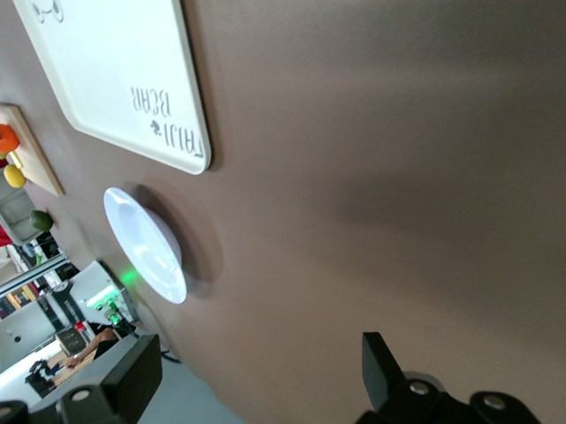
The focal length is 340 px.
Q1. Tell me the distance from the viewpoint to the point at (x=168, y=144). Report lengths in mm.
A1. Approx. 407 mm.

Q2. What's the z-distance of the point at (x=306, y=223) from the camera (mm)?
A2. Approx. 316 mm.

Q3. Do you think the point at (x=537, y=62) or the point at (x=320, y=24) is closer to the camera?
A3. The point at (x=537, y=62).

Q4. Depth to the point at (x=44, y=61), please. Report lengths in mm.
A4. Approx. 523 mm.

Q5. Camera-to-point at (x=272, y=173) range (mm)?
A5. Approx. 314 mm.

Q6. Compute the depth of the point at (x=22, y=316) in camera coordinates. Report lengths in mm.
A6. Approx. 865 mm.

